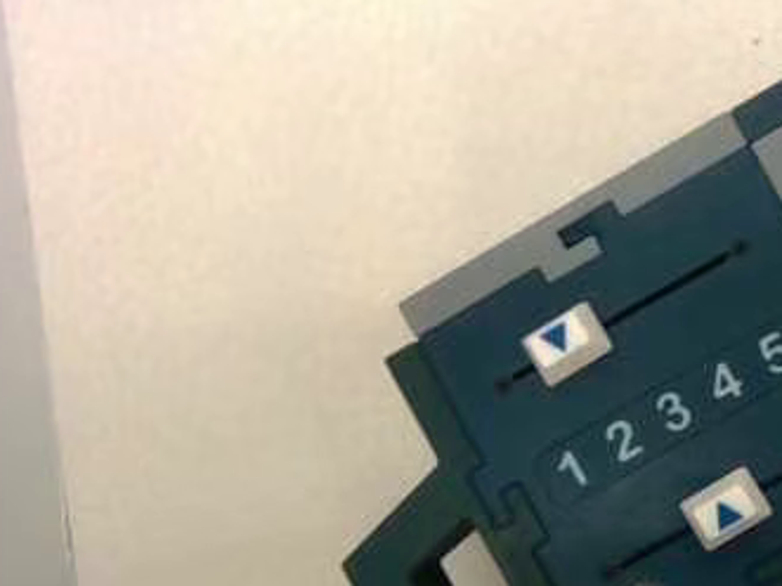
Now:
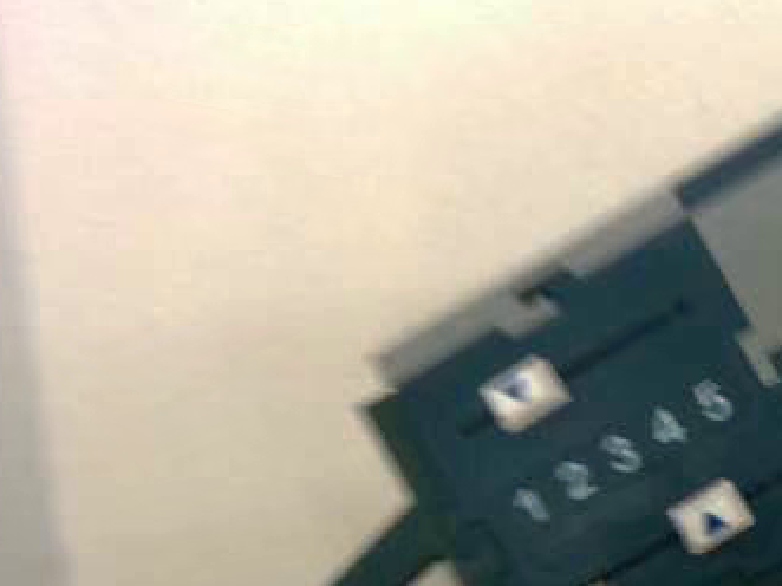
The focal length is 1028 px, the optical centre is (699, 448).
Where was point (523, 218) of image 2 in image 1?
[561, 165]
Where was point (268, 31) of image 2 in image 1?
out of view
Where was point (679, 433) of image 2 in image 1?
[736, 388]
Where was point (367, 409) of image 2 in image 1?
[390, 361]
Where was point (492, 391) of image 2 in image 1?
[529, 337]
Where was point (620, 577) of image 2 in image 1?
[669, 551]
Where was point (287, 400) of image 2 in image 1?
[307, 362]
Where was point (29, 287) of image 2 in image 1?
[36, 240]
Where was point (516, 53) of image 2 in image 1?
out of view
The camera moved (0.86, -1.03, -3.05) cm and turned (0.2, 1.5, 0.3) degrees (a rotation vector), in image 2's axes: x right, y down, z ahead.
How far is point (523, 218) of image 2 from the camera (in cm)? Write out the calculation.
Match in image 1: (561, 165)
Lens distortion: small
Corrected for the turn = (561, 165) rotated by (-0.2, -1.5, -0.3) degrees = (532, 169)
Parallax in y = 169 - 218 = -49 px
Pixels from centre = 169 - 448 = -279 px
Depth = (focal length * move down - pixels from centre * move ahead) / parallax = (1028 * (-1.03) - (-279) * (-3.05)) / (-49) = (-1058.84 - 850.95) / (-49) = -1909.79 / (-49) = 39.0 cm
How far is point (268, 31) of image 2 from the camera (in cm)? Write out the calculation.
Match in image 1: out of view, so can't triangulate
Depth ≈ 38.4 cm
